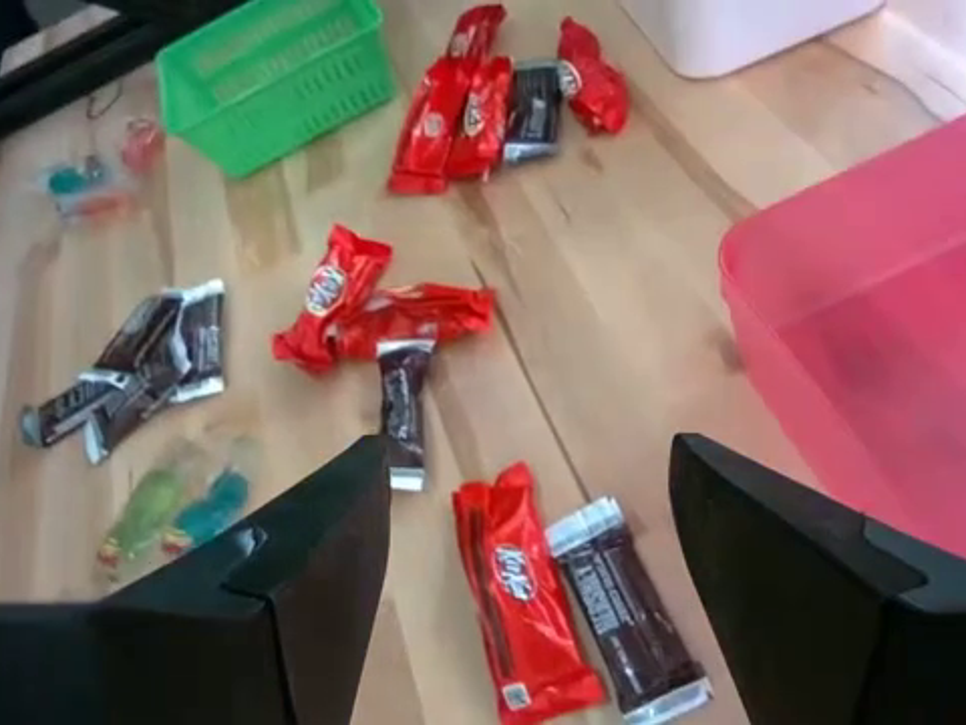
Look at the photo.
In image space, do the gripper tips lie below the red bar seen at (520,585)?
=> No.
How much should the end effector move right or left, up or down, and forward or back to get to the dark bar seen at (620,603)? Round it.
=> 4cm to the right, 11cm down and 9cm forward from the fingertips.
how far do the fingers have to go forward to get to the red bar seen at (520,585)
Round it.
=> Looks like 10cm.
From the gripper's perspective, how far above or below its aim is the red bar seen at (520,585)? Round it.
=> It's 11cm down.
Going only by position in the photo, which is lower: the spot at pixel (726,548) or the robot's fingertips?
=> The spot at pixel (726,548) is lower in the photo.
